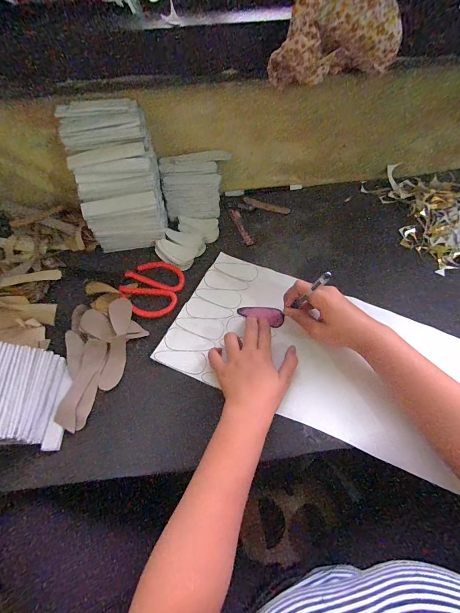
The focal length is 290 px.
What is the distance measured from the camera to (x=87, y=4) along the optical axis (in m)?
0.352

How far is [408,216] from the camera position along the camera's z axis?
1.671ft

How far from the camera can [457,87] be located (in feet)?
1.553

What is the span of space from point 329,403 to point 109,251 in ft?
1.341

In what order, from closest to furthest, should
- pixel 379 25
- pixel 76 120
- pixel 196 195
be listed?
pixel 379 25 → pixel 76 120 → pixel 196 195

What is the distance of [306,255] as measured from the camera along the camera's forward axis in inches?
19.35

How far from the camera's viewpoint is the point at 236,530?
0.296 meters

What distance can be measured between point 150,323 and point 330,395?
27.4 cm

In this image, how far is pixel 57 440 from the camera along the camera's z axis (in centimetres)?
36.2

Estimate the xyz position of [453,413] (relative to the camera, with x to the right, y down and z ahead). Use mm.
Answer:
(252, 120, 329)

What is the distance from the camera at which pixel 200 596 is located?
0.857 ft

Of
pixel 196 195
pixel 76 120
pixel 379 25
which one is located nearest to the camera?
pixel 379 25

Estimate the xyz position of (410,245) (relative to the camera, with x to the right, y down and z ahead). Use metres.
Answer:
(0.304, -0.103, 0.492)

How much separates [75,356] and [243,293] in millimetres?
259

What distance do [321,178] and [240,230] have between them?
0.614 ft

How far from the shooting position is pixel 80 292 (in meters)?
0.458

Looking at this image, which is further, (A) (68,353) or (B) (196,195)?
(B) (196,195)

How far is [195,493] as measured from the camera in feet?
1.000

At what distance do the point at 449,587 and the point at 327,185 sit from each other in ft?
1.844

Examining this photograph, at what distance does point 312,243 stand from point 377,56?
0.251 metres

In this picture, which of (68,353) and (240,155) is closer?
(68,353)

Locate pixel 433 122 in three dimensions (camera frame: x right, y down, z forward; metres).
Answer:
(0.351, -0.318, 0.504)
